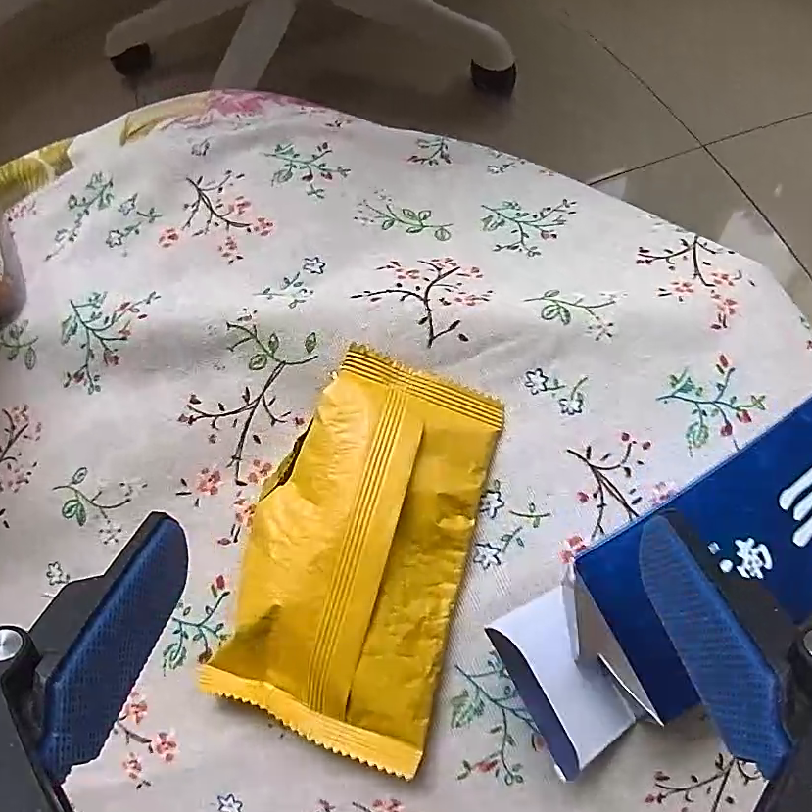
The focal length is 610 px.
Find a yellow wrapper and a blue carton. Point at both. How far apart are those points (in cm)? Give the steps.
Yellow wrapper: pixel (365, 520), depth ≈ 17.8 cm
Blue carton: pixel (795, 511), depth ≈ 14.7 cm
Gap in the image plane ≈ 12.6 cm
Depth gap = 17.8 - 14.7 = 3.1 cm
Total distance = √(gap in the image plane² + depth gap²) = √(12.6² + 3.1²) = 13.0 cm
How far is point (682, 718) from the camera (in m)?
0.160
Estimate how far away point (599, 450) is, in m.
0.203
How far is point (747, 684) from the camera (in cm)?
6.6
